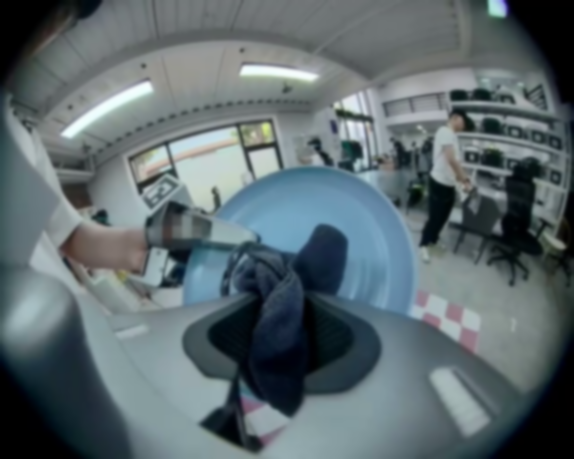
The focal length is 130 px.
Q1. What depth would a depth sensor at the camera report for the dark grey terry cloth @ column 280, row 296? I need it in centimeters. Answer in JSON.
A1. {"answer_cm": 9}

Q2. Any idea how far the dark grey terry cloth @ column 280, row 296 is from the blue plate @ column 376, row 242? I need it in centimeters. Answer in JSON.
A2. {"answer_cm": 9}

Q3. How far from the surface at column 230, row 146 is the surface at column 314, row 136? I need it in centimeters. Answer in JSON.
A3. {"answer_cm": 209}

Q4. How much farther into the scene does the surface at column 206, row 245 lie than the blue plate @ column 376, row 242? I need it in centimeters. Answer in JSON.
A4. {"answer_cm": 5}

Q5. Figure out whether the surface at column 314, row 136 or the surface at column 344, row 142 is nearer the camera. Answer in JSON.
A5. {"answer": "surface at column 314, row 136"}

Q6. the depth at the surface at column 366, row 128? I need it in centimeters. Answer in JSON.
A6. {"answer_cm": 445}

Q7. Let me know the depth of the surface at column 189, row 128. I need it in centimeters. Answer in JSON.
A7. {"answer_cm": 214}

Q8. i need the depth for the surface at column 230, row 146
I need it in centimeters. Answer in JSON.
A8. {"answer_cm": 285}

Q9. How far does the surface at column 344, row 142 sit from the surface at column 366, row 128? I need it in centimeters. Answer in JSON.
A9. {"answer_cm": 203}

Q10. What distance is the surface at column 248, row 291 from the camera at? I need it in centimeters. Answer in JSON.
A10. {"answer_cm": 9}

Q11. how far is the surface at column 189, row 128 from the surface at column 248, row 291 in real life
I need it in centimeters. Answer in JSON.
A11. {"answer_cm": 349}

